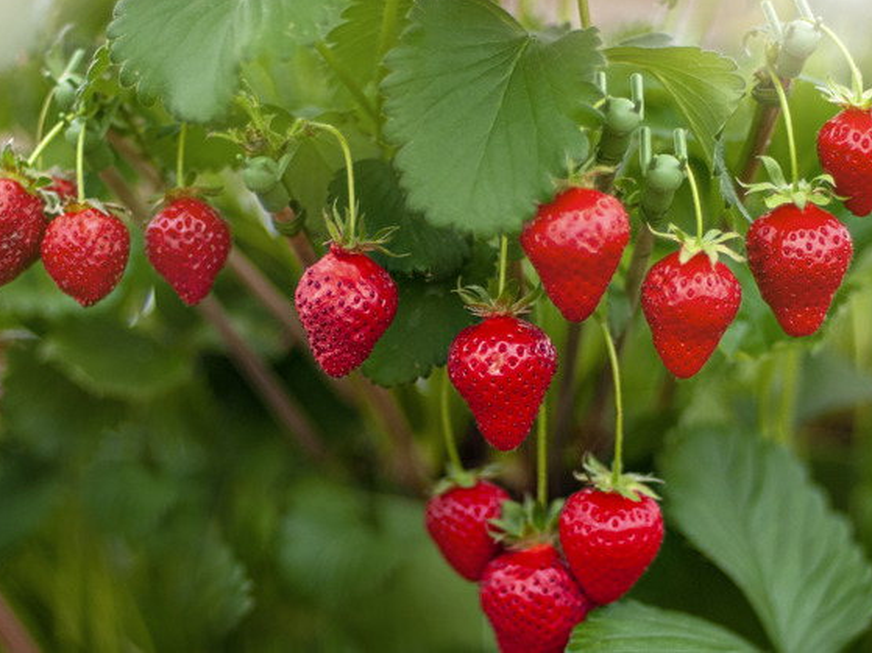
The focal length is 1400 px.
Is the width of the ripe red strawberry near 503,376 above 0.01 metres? Yep
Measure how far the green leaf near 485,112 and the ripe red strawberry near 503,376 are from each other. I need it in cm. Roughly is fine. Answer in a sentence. Between the green leaf near 485,112 and the ripe red strawberry near 503,376, the distance is 7 centimetres.
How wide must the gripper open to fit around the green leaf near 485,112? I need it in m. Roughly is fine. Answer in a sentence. Edge to edge, the green leaf near 485,112 spans 0.06 metres.
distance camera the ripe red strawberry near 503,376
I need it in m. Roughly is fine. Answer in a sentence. Along the camera's viewing axis, the ripe red strawberry near 503,376 is 0.35 metres out.
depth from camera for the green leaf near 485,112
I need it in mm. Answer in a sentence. The depth of the green leaf near 485,112 is 341 millimetres.
